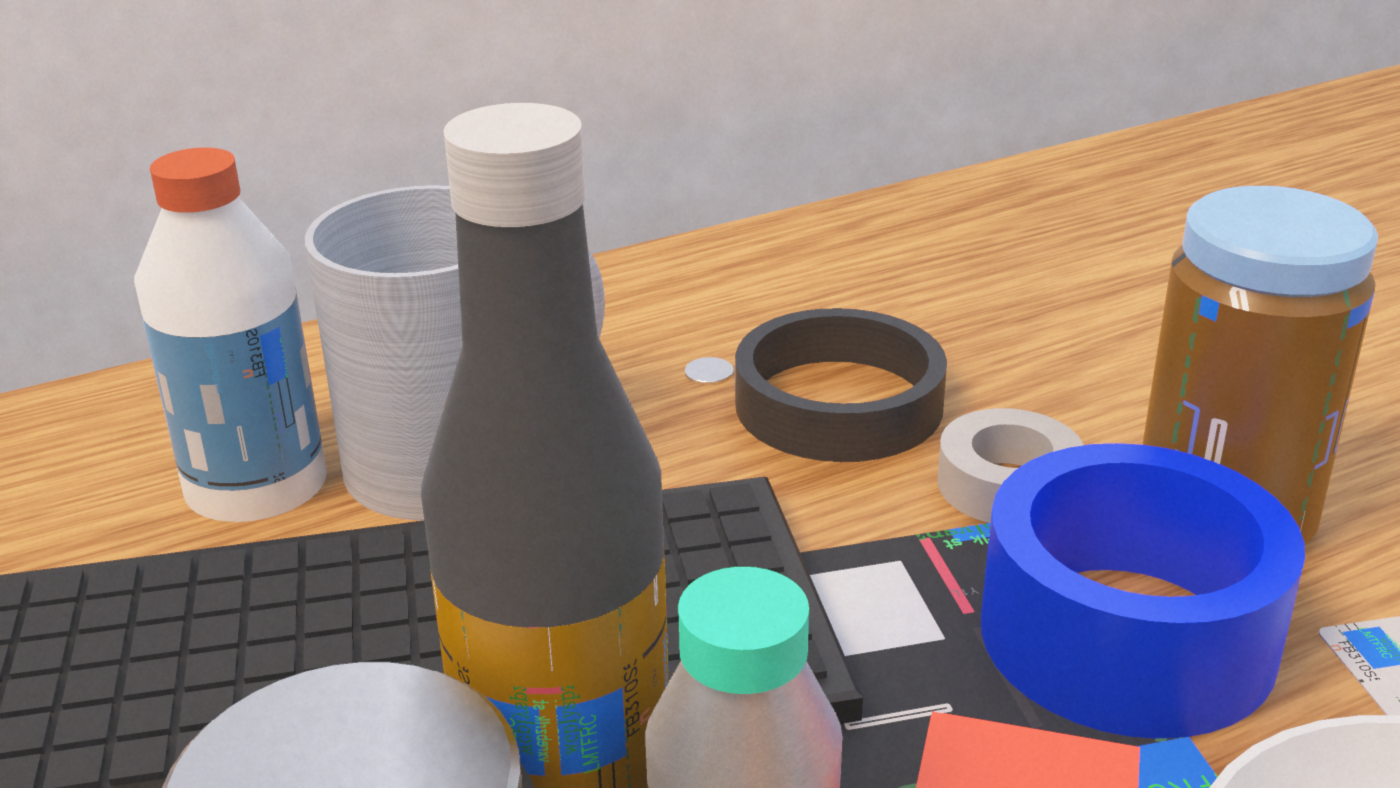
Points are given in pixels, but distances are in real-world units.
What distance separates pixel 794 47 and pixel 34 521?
53.9 cm

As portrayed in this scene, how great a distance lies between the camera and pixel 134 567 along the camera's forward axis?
1.821 feet

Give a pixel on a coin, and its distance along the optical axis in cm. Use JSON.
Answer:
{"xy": [709, 371], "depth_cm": 70.1}

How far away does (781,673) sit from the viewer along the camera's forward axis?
34.7cm

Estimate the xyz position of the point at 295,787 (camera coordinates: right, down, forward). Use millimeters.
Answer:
(-91, 89, 347)

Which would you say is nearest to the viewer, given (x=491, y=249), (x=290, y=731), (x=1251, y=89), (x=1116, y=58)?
(x=491, y=249)

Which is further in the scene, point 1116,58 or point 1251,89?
point 1251,89

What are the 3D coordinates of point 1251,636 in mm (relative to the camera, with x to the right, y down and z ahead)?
(173, 76, 482)

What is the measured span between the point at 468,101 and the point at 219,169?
0.33 meters

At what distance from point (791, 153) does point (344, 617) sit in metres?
0.54

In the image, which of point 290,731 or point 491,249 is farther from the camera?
point 290,731

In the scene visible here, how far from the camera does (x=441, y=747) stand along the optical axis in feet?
1.17

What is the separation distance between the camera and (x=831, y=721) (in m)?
0.37

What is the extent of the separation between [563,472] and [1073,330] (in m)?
0.43

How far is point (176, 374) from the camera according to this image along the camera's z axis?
577mm

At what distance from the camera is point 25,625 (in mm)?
528

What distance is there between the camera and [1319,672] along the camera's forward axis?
0.52 meters

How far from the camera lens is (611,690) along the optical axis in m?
0.39
